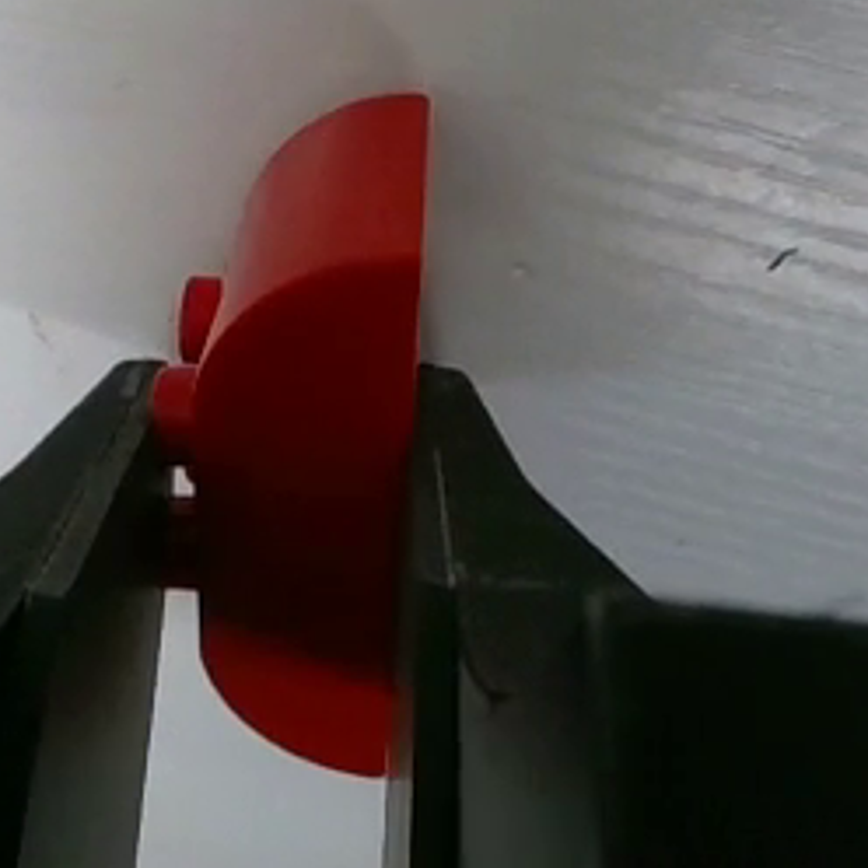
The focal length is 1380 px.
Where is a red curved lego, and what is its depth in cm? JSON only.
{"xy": [309, 418], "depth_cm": 12.3}
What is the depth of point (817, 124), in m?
0.138
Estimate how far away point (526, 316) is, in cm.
15.3
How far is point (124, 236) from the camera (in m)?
0.152
